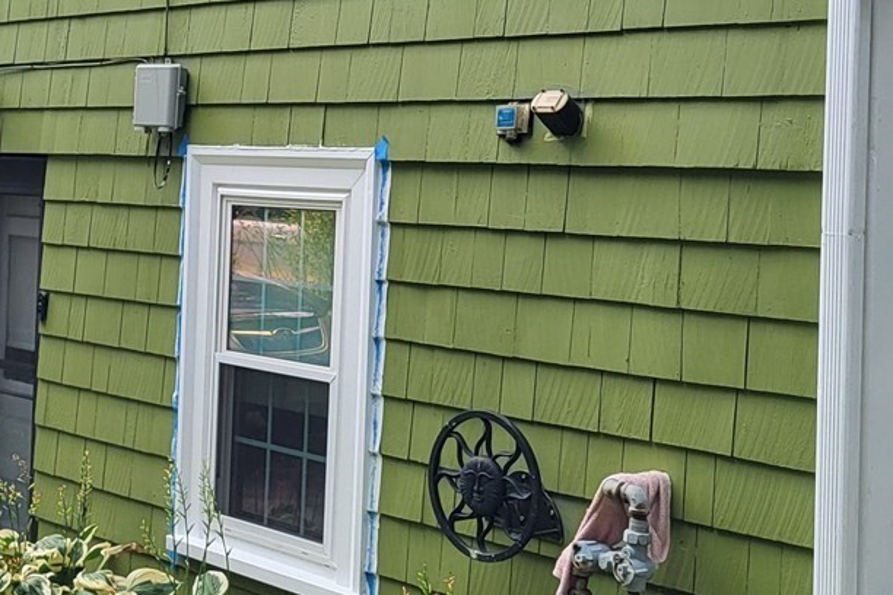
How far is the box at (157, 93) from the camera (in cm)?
595.8
